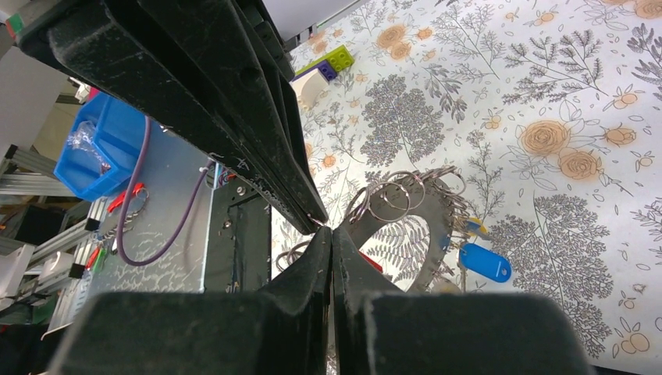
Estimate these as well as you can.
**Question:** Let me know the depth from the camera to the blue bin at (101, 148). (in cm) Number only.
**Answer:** 68.4

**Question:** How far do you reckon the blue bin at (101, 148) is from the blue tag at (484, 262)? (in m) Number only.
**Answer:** 0.738

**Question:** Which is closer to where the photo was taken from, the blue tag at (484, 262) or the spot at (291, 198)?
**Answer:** spot at (291, 198)

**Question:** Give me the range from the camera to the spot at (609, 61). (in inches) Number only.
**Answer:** 12.5

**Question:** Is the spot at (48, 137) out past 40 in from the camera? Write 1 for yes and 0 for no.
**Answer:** 1

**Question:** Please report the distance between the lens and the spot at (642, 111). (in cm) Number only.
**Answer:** 28.5

